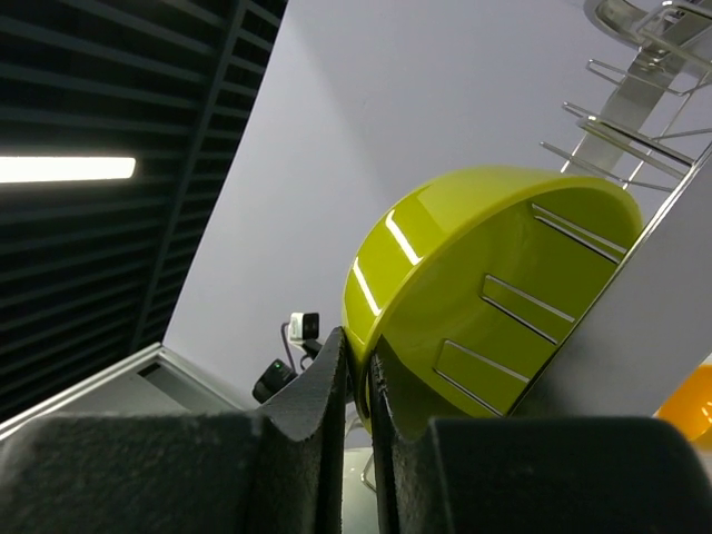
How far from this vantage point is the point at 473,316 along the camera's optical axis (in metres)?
0.19

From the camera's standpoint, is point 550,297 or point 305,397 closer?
point 305,397

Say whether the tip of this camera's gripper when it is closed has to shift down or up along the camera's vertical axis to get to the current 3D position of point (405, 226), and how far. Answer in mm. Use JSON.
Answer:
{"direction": "up", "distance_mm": 32}

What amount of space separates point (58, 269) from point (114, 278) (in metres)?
0.46

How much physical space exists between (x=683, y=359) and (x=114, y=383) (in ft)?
3.75

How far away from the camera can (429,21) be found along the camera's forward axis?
2.508 feet

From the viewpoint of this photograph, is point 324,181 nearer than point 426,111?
No

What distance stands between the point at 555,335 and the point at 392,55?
2.461 feet

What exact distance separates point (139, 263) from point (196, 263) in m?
2.20

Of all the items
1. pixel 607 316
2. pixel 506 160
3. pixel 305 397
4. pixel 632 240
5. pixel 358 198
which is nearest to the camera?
pixel 305 397

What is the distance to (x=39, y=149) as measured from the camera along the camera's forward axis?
1.97 meters

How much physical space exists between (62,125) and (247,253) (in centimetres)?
163.8

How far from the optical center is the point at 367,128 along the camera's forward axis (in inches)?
33.13

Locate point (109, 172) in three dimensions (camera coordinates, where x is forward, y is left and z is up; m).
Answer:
(2.267, 1.335, 0.528)

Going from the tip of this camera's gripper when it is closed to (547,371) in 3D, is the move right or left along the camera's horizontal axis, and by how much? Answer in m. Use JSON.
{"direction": "right", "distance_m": 0.053}

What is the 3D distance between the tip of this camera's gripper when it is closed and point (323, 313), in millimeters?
819

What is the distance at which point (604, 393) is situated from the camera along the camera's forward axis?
0.12 meters

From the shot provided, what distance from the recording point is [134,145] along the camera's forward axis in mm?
2407

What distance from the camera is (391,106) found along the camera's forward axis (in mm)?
819

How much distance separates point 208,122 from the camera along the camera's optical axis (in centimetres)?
273.0

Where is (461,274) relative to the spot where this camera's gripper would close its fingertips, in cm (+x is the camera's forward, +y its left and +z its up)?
(3.6, -4.2, 1.8)

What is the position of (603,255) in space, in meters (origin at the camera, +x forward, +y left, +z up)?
(0.158, -0.087, 0.007)

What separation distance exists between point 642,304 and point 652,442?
0.09m

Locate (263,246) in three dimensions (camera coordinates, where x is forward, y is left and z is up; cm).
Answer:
(97.6, 22.7, 6.1)

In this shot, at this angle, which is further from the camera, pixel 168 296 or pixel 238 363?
pixel 168 296

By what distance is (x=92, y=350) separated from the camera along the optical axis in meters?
2.98

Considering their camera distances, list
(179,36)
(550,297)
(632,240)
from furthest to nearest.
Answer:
(179,36), (550,297), (632,240)
